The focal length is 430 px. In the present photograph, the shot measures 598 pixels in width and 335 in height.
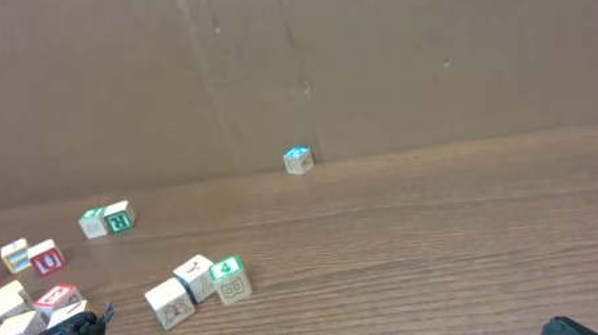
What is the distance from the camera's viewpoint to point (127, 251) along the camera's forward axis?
0.560 meters

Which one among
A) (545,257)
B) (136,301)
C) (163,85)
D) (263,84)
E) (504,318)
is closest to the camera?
(504,318)

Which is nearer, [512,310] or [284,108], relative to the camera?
[512,310]

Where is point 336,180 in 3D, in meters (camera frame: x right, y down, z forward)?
(0.052, 0.017, 0.585)

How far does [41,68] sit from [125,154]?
183 millimetres

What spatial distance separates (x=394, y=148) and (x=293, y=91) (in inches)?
6.56

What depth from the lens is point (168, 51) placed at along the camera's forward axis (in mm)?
643

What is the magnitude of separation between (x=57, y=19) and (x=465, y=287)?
67.2cm

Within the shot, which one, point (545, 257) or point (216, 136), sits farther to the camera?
point (216, 136)

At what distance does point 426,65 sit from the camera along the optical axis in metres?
0.557

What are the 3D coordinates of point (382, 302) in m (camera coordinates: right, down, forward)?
(0.070, 0.113, 0.352)

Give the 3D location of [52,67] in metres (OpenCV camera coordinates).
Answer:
(-0.387, -0.158, 0.714)

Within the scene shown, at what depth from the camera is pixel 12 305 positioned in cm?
45.5

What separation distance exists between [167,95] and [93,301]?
1.064 feet

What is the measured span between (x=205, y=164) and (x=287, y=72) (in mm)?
213

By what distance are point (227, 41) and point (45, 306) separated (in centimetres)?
38.7

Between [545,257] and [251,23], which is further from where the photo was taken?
[251,23]

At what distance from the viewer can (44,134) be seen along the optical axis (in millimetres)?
789

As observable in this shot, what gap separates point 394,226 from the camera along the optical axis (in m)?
0.447

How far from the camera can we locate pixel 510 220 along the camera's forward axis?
0.401 meters

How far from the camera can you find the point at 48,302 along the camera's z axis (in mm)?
441

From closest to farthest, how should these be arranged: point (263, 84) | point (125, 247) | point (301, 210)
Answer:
1. point (301, 210)
2. point (125, 247)
3. point (263, 84)

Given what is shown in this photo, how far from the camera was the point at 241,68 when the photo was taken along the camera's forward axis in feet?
2.054
